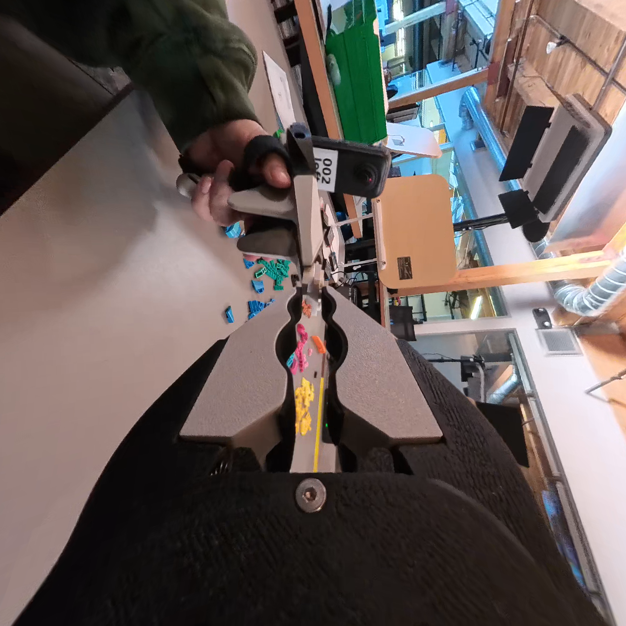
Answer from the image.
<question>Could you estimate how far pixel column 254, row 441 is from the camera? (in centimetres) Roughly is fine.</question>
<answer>7 cm.</answer>
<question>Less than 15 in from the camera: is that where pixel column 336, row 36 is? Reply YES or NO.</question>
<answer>NO.</answer>
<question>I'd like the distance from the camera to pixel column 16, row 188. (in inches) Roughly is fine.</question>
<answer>6 in.</answer>
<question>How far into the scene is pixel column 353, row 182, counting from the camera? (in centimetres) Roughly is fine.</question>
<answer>26 cm.</answer>
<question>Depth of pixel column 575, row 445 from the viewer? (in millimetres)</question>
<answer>2953 mm.</answer>
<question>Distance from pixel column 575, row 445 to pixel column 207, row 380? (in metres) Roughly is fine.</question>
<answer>4.40 m.</answer>
